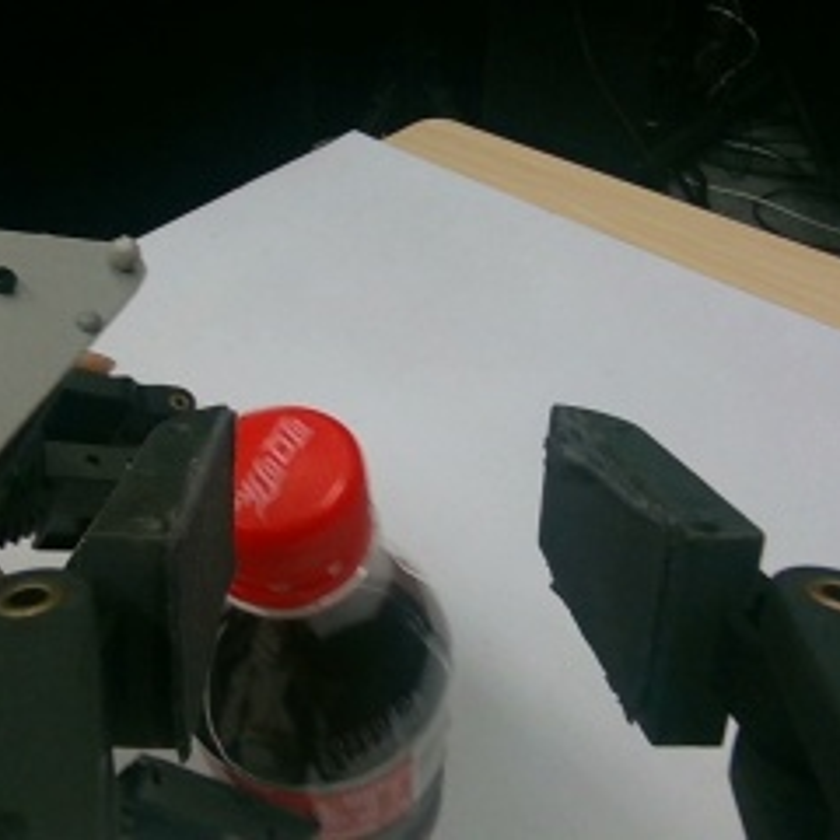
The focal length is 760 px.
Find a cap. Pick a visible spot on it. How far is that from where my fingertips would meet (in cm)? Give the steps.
Where the fingertips would meet: at (384, 463), depth ≈ 11.2 cm
Cap: at (292, 481), depth ≈ 12.5 cm
Ahead = object depth − fingertip depth = 12.5 − 11.2 = 1.3 cm
Right of the fingertips ≈ -1.4 cm
Down from the fingertips ≈ 0.4 cm
Total distance = √(ahead² + right² + down²) = √(1.3² + (-1.4)² + 0.4²) = 2.0 cm
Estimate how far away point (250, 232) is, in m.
0.533
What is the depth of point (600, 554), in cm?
8.4
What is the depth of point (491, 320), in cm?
44.2
